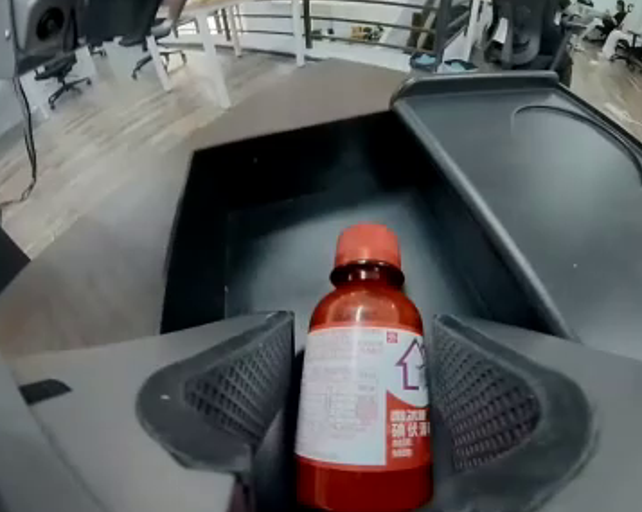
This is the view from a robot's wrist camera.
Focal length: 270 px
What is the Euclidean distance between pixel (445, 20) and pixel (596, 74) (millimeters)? 2711
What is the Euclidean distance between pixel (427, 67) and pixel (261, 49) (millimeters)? 2425
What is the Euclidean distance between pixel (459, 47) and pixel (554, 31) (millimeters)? 1314
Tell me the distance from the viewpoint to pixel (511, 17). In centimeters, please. 104.8
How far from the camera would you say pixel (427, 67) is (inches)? 63.1
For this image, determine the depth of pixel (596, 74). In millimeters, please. 1948
